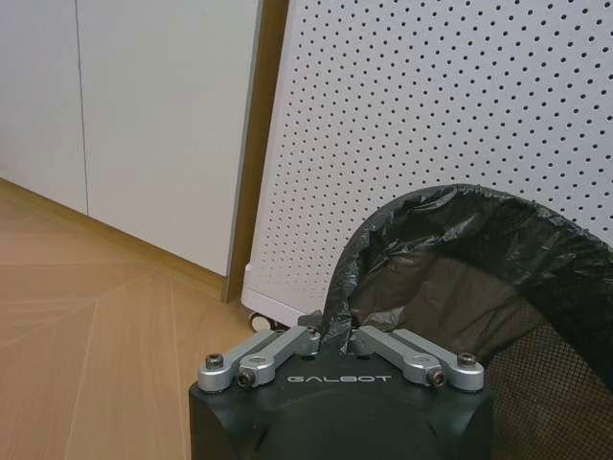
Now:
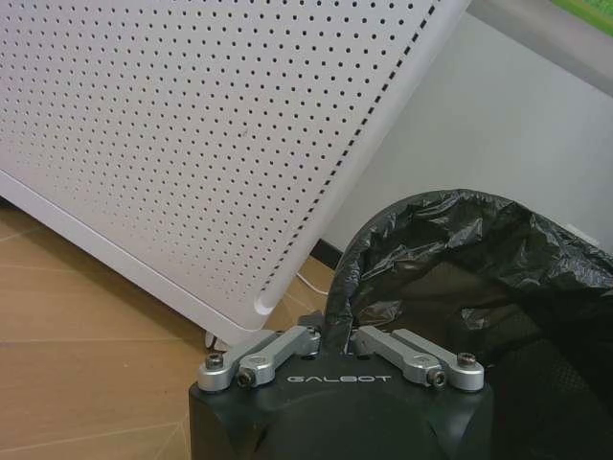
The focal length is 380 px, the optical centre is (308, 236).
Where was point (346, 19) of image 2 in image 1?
out of view
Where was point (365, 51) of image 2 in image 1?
out of view
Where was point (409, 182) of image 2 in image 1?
out of view
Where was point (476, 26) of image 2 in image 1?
out of view
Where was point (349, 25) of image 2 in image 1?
out of view
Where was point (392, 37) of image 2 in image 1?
out of view
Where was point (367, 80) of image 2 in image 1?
out of view
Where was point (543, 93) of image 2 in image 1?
out of view
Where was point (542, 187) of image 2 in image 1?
out of view
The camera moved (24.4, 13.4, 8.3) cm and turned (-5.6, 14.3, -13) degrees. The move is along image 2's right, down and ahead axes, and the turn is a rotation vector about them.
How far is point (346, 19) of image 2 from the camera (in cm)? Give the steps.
Match in image 1: out of view, so can't triangulate
Depth ≈ 39.4 cm
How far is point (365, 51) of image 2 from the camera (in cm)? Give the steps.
Match in image 1: out of view, so can't triangulate
Depth ≈ 40.1 cm
